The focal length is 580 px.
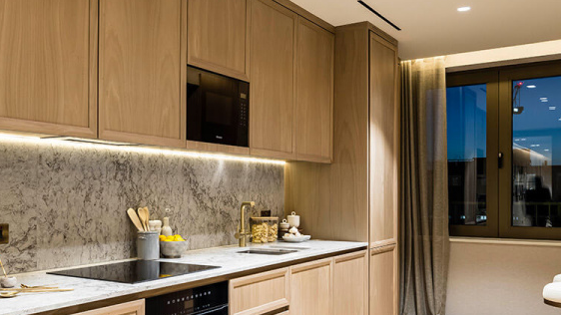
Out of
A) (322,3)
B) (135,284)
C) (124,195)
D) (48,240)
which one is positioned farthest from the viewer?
(322,3)

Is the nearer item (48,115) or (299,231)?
(48,115)

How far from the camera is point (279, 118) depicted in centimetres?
369

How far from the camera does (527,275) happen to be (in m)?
5.22

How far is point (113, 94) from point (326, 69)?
2.21 m

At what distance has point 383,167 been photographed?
4628 mm

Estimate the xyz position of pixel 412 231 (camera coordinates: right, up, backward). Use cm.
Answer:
(118, -69, -544)

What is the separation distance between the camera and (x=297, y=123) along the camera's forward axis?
3917 mm

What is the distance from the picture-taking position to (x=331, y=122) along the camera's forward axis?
4437 mm

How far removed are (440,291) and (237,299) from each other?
126 inches

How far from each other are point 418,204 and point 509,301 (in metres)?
1.13

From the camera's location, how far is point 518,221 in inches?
213

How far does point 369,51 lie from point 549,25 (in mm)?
1215

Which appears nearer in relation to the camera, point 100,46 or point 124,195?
point 100,46

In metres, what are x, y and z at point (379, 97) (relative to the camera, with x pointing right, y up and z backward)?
(0.73, 0.44, -4.58)

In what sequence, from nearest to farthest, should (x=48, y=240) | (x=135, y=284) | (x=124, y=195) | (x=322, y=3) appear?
(x=135, y=284) → (x=48, y=240) → (x=124, y=195) → (x=322, y=3)

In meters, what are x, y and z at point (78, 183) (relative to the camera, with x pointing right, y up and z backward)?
(-0.95, -0.12, -2.62)

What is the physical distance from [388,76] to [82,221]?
2.94m

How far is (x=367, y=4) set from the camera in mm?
3910

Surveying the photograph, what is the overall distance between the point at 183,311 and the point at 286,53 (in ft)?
6.66

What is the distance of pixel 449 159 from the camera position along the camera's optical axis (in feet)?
18.7

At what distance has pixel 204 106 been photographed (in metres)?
3.00
